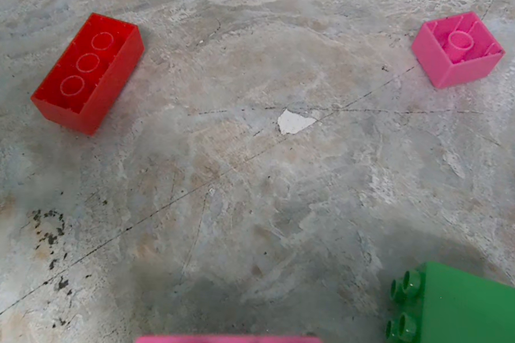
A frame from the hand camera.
Q: What's the biggest dimension of the red lego brick seen at (76, 93)? I need it in inches. Roughly is fine. Number only.
A: 3
Q: Camera distance of the red lego brick seen at (76, 93)? I need it in inches. Roughly is fine. Number only.
A: 8
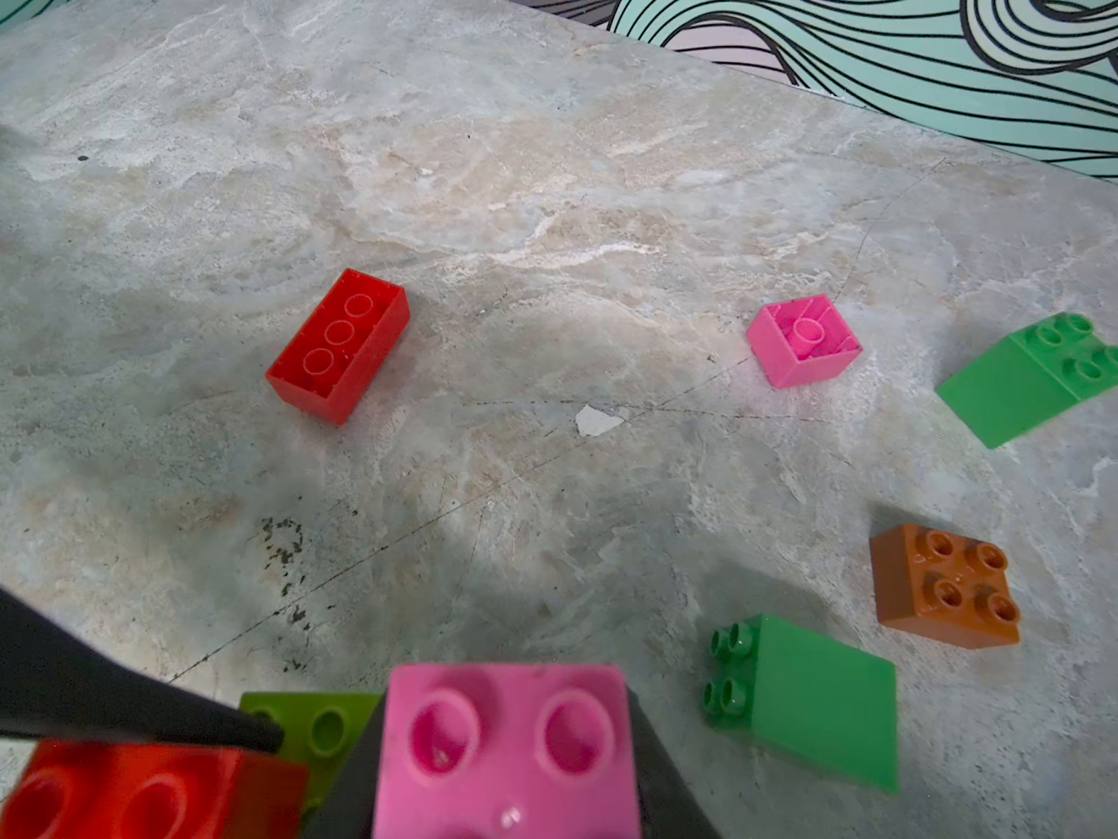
Q: Camera distance of the red lego brick seen at (321, 375)? I need it in inches. Roughly is fine. Number only.
A: 8
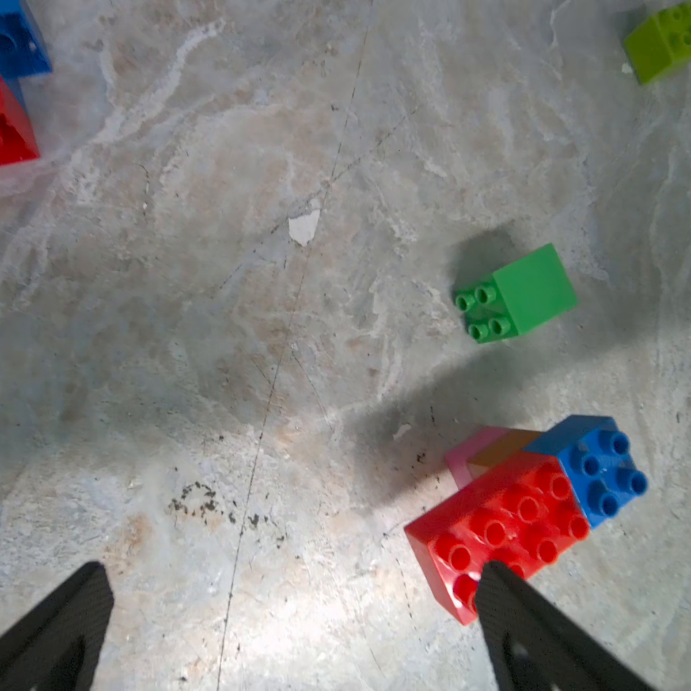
Q: Camera distance of the green brick seen at (524, 293)? I need it in inches. Roughly is fine. Number only.
A: 7
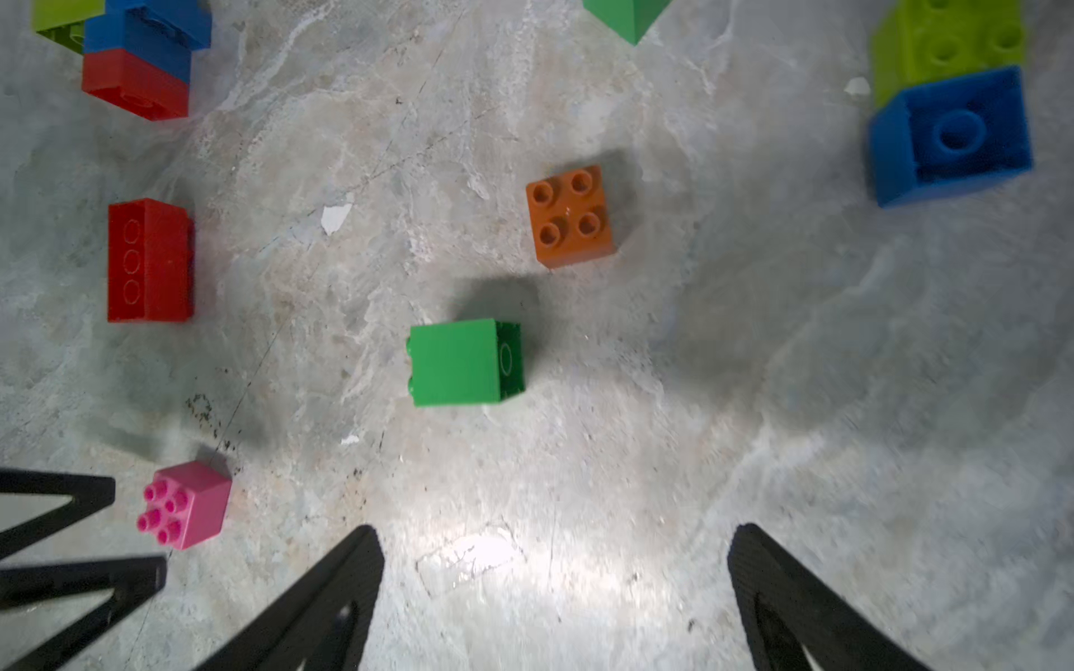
Q: Camera distance of the pink brick seen at (188, 490)? I need it in inches. Roughly is fine. Number only.
A: 8
